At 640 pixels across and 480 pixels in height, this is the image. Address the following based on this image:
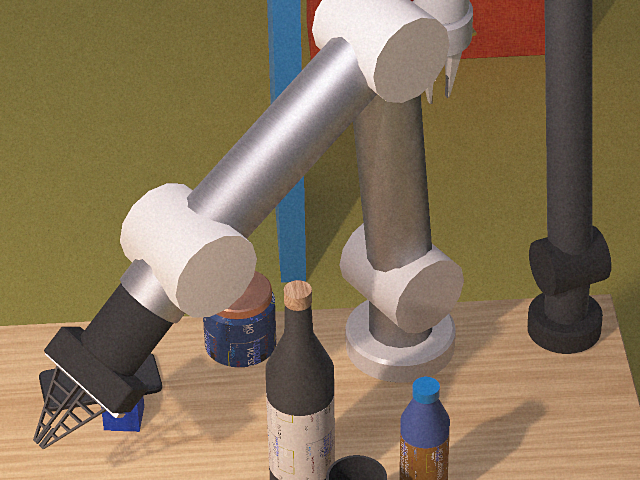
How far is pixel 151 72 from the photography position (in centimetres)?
436.4

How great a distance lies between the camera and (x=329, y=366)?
7.510 feet

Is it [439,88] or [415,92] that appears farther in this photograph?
[439,88]

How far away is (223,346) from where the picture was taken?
8.370 feet

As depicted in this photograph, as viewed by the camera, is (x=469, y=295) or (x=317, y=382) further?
(x=469, y=295)

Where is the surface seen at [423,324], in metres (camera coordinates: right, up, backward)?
(0.124, -0.102, -2.509)

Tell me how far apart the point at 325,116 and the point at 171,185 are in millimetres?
185

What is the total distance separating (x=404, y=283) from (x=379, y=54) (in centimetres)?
34.7

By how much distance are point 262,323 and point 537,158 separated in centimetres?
168.0

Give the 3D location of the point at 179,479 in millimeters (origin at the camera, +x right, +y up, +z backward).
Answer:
(-164, -279, -2430)

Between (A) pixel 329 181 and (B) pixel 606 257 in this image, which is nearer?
(B) pixel 606 257

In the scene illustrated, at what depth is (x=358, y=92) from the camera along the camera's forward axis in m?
2.25

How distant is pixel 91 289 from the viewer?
383.1 cm

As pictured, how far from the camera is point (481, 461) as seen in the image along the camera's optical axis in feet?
8.03

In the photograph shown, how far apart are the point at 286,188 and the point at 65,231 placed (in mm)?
1770

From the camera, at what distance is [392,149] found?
7.678 ft

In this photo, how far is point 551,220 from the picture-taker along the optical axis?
2.50 m

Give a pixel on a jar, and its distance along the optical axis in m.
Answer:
(244, 327), 2.527 m
